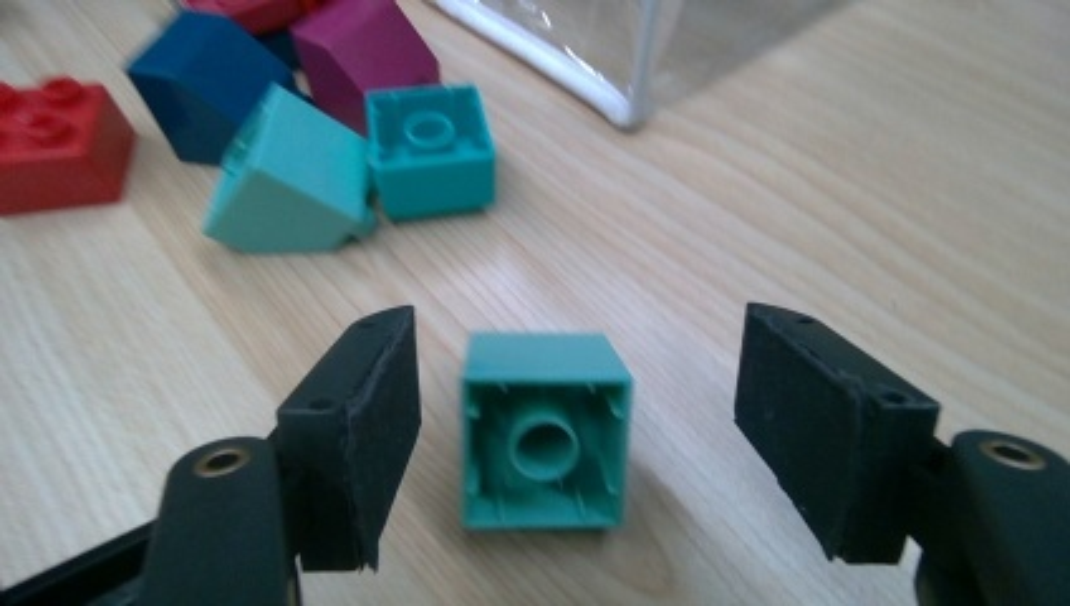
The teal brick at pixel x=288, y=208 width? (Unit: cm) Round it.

About 5 cm, judging by the image.

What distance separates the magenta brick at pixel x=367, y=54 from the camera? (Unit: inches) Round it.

About 6 in from the camera.

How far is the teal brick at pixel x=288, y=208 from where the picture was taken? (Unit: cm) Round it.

The camera is 14 cm from the teal brick at pixel x=288, y=208.

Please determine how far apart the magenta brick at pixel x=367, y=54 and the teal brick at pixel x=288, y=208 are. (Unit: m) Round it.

The distance is about 0.06 m.

